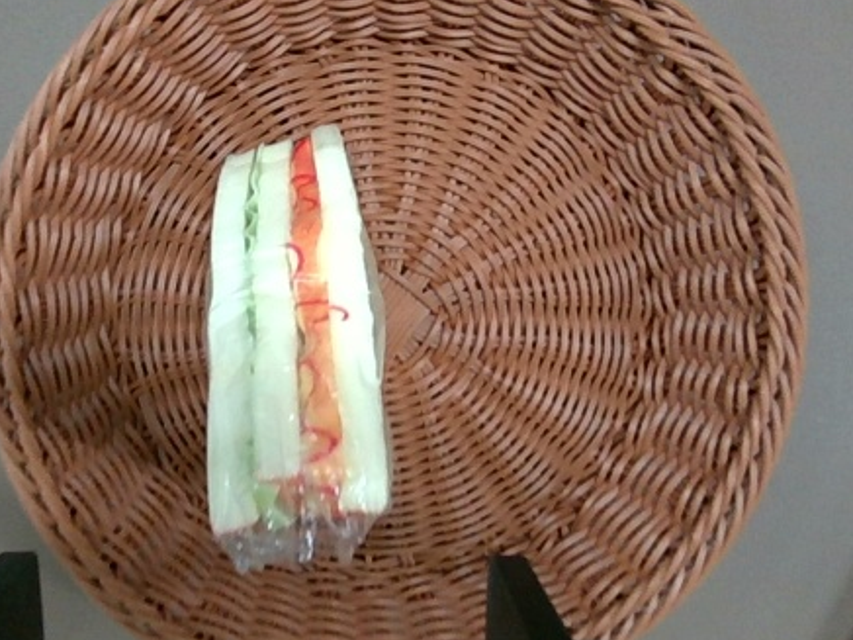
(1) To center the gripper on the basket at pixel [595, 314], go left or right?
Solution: Relative to my fingers, the basket at pixel [595, 314] is on my right.
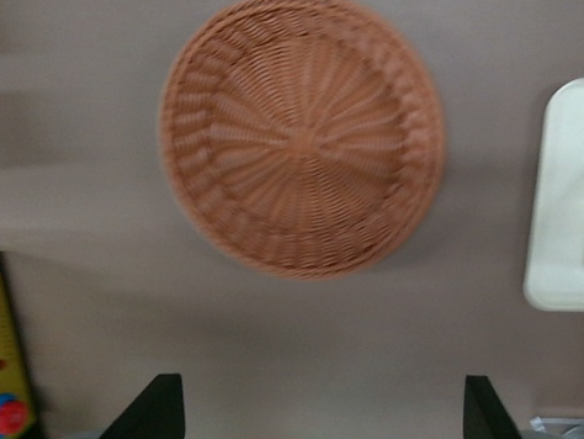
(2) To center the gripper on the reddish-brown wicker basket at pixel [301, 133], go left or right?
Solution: Relative to my fingers, the reddish-brown wicker basket at pixel [301, 133] is on my left.
